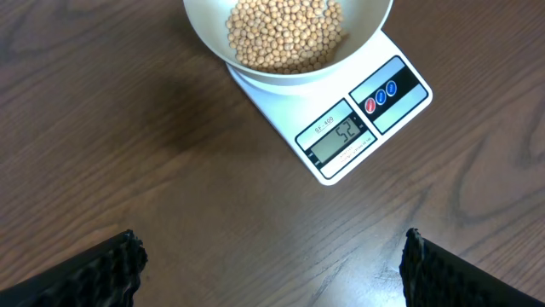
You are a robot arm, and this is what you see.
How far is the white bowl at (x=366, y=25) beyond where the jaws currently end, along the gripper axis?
Something like 18.9cm.

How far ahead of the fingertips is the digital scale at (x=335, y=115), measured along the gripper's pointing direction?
Something like 20.3cm.

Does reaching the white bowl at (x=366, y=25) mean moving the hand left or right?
From what I can see, right.

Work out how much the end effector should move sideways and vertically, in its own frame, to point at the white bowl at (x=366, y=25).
It's 7.9cm to the right and 6.7cm up.

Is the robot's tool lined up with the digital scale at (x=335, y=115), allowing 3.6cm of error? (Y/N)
N.

